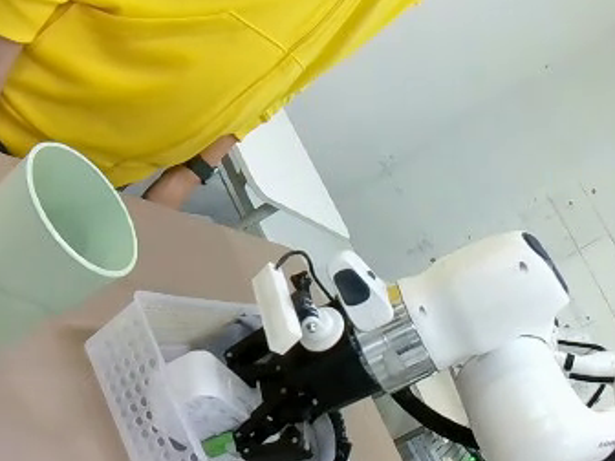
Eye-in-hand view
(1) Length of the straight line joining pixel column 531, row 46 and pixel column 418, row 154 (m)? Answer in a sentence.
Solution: The real-world distance between pixel column 531, row 46 and pixel column 418, row 154 is approximately 0.895 meters.
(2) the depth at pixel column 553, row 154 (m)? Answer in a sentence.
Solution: The camera sees pixel column 553, row 154 at a depth of 3.296 meters.
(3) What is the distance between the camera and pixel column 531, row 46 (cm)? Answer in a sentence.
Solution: Measured from the camera, pixel column 531, row 46 is 308.0 centimeters away.
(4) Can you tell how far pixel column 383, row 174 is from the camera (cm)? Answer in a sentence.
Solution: Measured from the camera, pixel column 383, row 174 is 371.4 centimeters away.
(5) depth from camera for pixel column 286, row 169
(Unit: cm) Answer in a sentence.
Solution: Along the camera's viewing axis, pixel column 286, row 169 is 156.5 centimeters out.
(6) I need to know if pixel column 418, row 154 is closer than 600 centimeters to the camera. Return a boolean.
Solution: true
